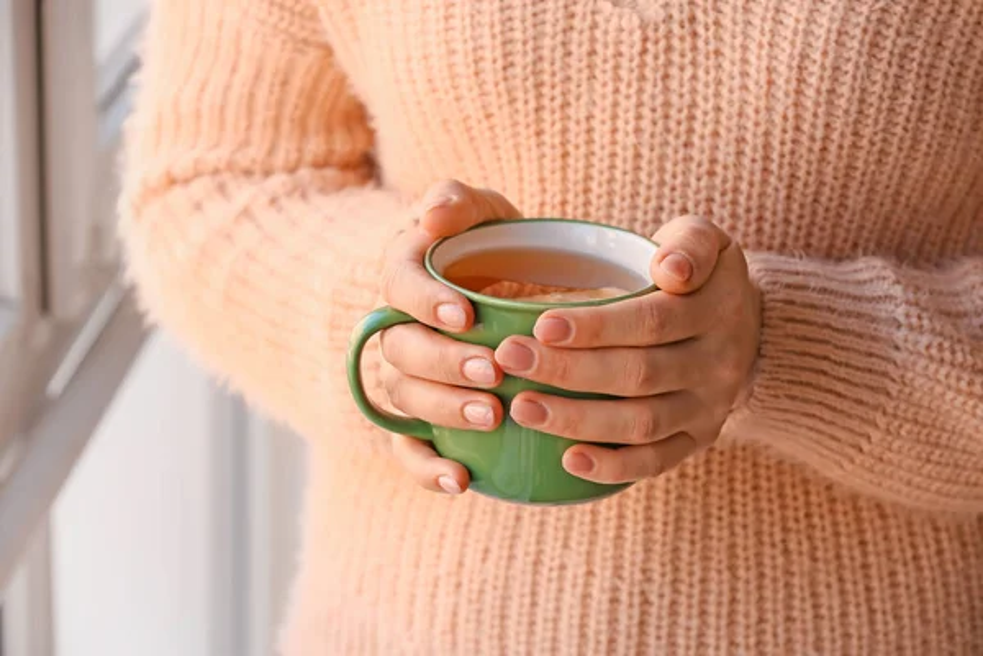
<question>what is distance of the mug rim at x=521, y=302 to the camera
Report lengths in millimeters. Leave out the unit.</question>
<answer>681</answer>
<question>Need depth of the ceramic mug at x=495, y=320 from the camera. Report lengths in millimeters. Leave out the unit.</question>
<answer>687</answer>
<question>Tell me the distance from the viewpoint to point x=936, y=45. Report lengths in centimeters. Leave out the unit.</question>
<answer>82.5</answer>
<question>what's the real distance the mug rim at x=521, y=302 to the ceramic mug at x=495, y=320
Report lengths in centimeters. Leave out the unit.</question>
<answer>1.3</answer>
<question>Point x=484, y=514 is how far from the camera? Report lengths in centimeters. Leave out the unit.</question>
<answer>88.2</answer>
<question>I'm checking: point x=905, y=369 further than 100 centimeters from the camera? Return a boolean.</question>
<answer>False</answer>
